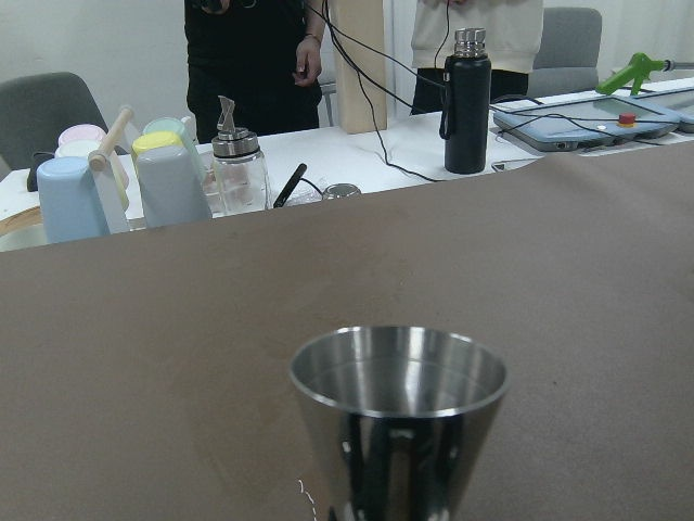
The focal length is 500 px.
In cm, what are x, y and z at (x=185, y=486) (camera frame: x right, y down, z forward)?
(-7.9, 10.9, 24.7)

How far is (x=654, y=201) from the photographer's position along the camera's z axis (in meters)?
0.488

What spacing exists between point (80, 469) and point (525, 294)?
0.983 ft

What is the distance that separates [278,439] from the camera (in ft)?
0.880

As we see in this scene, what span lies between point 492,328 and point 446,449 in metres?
0.186

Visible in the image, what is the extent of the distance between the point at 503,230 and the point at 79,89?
151.9 centimetres

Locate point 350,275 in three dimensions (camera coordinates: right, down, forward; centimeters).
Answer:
(0.3, 0.9, 40.8)

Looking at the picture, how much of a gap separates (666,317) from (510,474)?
0.176 meters

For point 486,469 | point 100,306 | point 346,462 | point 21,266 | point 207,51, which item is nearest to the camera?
point 346,462

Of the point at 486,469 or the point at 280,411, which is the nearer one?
the point at 486,469

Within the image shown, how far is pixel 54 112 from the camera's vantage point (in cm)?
143.9

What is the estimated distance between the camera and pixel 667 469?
23.6 cm

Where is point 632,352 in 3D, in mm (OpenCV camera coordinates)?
(174, 54, 307)

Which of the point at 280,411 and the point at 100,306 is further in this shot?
the point at 100,306

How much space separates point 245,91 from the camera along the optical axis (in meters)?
1.420

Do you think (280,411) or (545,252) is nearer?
(280,411)

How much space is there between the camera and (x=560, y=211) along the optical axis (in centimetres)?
48.4

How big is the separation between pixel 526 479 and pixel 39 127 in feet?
5.120

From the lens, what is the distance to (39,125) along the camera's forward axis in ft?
4.566

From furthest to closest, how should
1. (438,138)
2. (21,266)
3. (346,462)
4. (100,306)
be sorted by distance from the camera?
(438,138) → (21,266) → (100,306) → (346,462)

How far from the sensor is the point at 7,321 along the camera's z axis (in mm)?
383

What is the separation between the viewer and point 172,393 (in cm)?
30.4

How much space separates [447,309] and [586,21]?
230.3 cm
